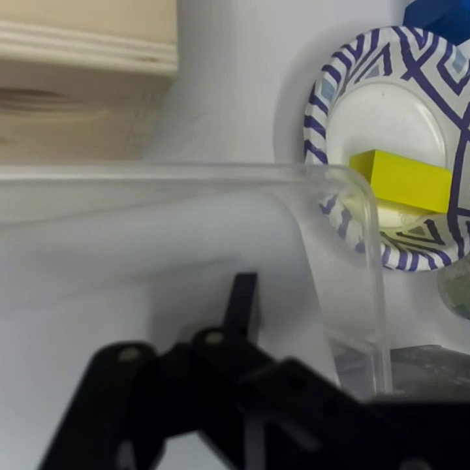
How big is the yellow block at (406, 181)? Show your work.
Real size ≈ 6.6 cm
Edges: (350, 166), (449, 194)
Apparent size = √((449 - 350)² + (194 - 166)²) = 103 px
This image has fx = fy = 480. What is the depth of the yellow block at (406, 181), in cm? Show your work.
Distance = focal length × real size / apparent size = 480 × 6.6 / 103 = 30.8 cm
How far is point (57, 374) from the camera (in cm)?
14.2
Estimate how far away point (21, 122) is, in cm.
16.8
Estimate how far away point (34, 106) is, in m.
0.151
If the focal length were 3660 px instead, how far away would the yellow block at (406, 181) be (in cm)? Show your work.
Distance = focal length × real size / apparent size = 3660 × 6.6 / 103 = 234.5 cm
